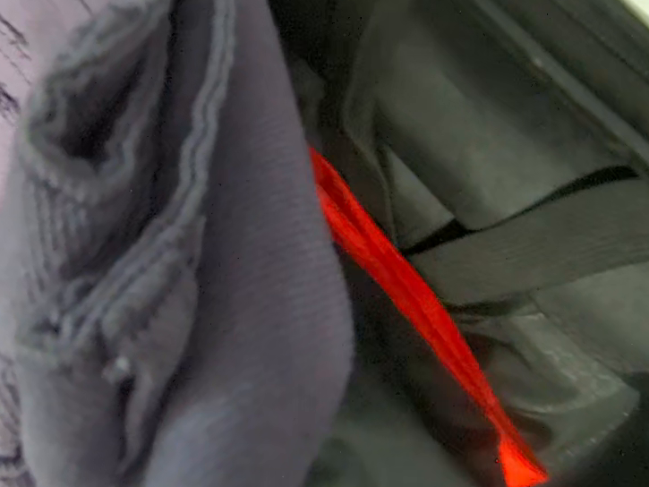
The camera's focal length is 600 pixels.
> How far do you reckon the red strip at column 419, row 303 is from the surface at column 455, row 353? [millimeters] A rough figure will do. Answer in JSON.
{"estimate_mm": 19}
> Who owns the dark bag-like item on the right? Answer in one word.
Unknown
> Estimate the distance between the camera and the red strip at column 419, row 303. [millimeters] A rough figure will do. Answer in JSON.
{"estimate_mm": 222}
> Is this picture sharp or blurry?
It is rather blurry, with soft edges and little fine detail.
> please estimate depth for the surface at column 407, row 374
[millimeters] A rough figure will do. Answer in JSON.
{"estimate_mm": 205}
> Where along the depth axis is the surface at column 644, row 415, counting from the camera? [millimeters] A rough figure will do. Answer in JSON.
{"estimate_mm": 228}
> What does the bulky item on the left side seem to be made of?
It seems to be made of a soft, ribbed knit fabric in a greyish purple.
